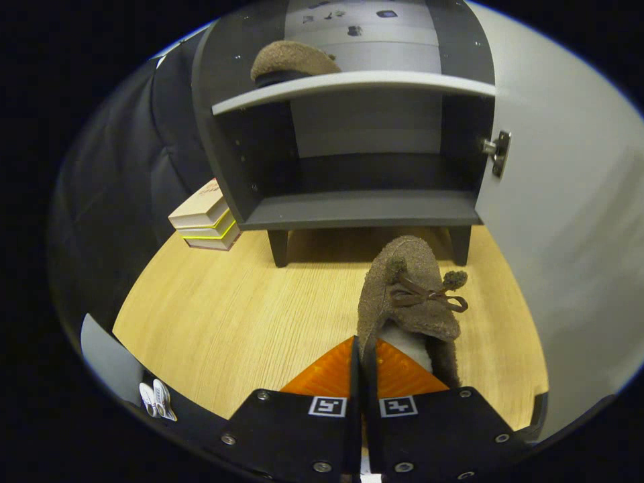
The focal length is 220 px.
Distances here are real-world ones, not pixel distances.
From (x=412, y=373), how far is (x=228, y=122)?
0.34m

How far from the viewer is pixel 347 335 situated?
0.845ft

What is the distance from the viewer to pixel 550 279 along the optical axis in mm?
91

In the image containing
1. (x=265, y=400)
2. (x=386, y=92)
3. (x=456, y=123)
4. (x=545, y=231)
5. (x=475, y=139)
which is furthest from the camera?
(x=386, y=92)

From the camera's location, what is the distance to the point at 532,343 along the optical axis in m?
0.16

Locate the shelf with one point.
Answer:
(353, 84)

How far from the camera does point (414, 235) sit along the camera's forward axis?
37.2cm

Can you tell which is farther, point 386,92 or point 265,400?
point 386,92

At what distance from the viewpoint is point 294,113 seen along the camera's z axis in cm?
41.3

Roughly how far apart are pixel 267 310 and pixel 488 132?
40.7 cm

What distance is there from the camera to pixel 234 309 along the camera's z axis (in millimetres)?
329

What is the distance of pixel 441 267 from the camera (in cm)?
30.8

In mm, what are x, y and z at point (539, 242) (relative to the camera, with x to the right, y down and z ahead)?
(163, -2, 106)

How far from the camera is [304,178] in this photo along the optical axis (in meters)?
0.38

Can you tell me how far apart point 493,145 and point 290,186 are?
1.014 ft

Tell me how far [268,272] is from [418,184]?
0.981 ft

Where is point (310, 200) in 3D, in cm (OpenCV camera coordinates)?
(-1.9, -6.9, 31.9)
